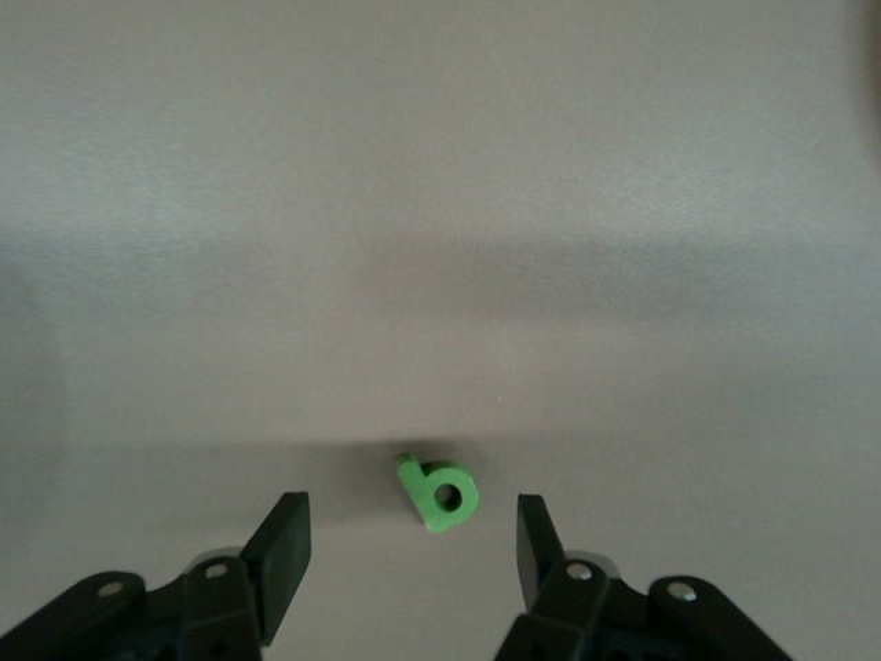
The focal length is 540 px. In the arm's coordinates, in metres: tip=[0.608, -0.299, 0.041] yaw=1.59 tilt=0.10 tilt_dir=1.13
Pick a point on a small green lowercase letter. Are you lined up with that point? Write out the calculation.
Small green lowercase letter: at (441, 496)
Spot straight below the gripper: (408, 489)
Error right in the image ≈ 0.012 m
Error up in the image ≈ -0.006 m
Image right, in the arm's axes = (cos(yaw), sin(yaw)) = (cos(1.59), sin(1.59)) = (-0.019, 1.000)
Image up, in the arm's axes = (-sin(yaw), cos(yaw)) = (-1.000, -0.019)
Move = error right * image right + error up * image up = 0.012 * (-0.019, 1.000) + (-0.006) * (-1.000, -0.019) = (0.006, 0.012) m
Goal = tip + move = (0.608, -0.299) + (0.006, 0.012) = (0.614, -0.287) m
Distance to move = sqrt(0.006^2 + 0.012^2) = 0.013 m
Lined up (within 0.02 m)? 0.013 < 0.02, so yes
